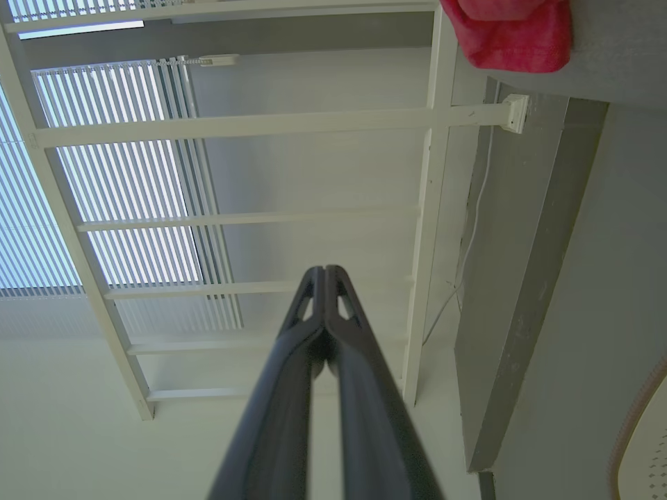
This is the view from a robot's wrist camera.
camera distance: point 223,308 less than point 633,59? (yes/no) -> no
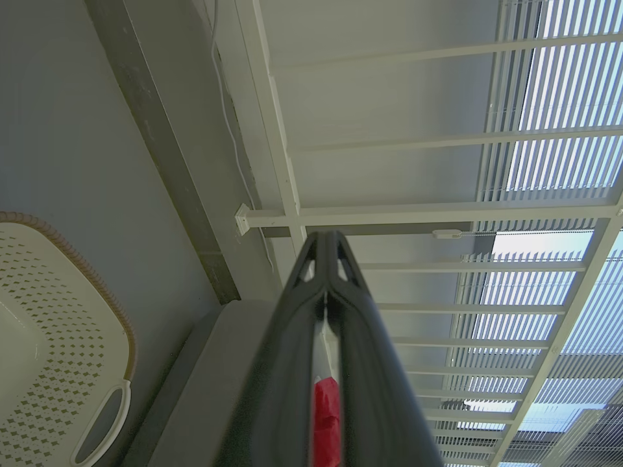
camera distance: point 275,218 less than point 206,161? (yes/no) -> no
